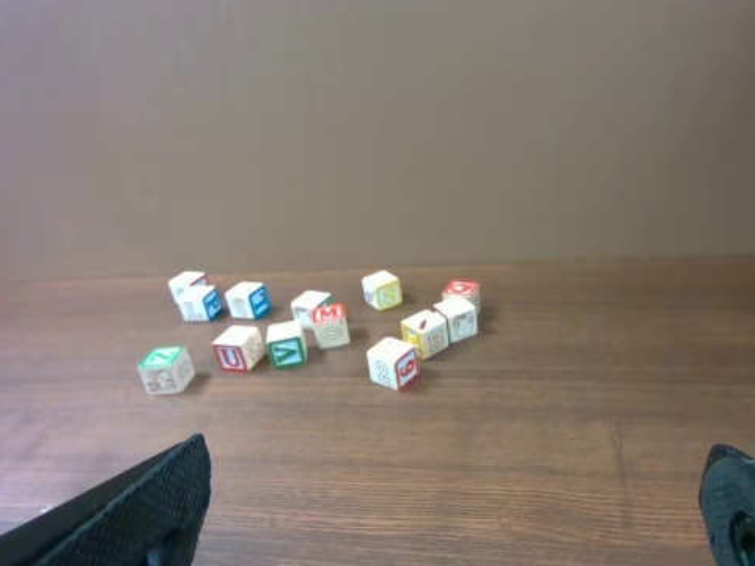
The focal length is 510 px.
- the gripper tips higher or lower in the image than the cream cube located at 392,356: Lower
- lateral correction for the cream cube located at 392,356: Left
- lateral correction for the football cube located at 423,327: Left
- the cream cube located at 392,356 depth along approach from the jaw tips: 28.0 centimeters
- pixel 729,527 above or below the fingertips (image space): Below
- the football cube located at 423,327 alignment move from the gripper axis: 3.0 centimeters left; 15.2 centimeters down
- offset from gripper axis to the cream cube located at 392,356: 5.3 centimeters left; 15.6 centimeters down
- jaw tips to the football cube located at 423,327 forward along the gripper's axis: 31.9 centimeters
